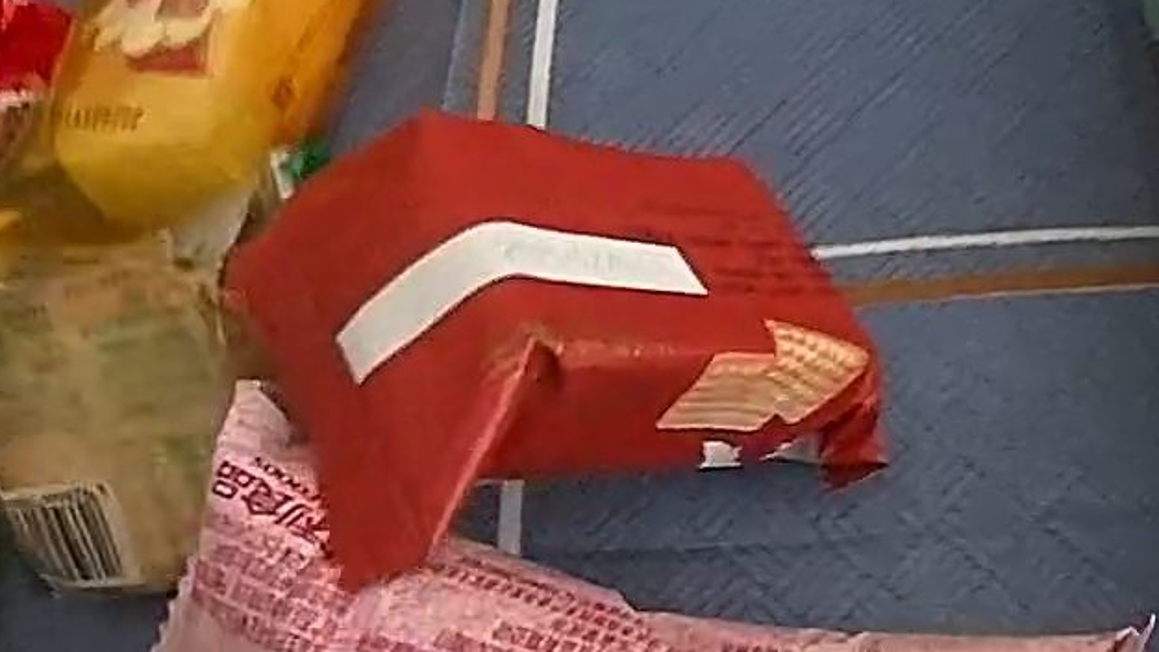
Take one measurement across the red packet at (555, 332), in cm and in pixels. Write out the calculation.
Physical span ≈ 4.0 cm
Edges: (510, 124), (586, 471)
Span in the image = √((586 - 510)² + (471 - 124)²) = 355 px
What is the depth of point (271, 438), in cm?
11.6
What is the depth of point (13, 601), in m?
0.189
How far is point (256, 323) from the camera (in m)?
0.121
